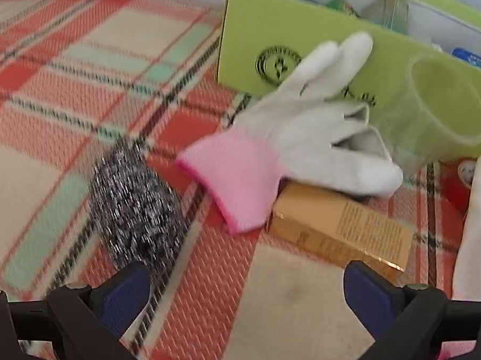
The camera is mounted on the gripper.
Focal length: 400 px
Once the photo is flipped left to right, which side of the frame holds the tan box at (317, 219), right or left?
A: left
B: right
A: left

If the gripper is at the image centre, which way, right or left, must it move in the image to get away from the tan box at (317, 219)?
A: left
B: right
A: left

